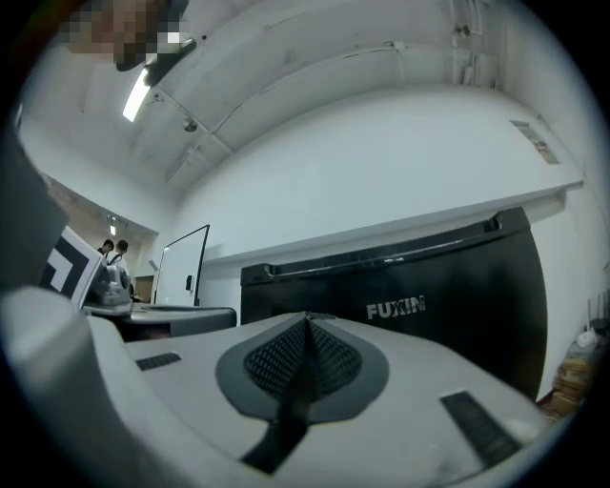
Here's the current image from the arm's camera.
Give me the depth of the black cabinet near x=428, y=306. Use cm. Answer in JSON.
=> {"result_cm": 8.7}
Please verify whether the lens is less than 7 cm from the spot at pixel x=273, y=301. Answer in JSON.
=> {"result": false}
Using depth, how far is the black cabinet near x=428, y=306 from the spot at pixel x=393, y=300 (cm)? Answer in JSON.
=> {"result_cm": 3.0}
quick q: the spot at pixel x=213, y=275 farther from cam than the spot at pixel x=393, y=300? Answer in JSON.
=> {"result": true}
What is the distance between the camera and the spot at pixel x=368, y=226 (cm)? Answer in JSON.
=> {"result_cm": 62.4}
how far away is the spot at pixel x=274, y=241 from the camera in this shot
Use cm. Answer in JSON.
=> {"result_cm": 81.6}
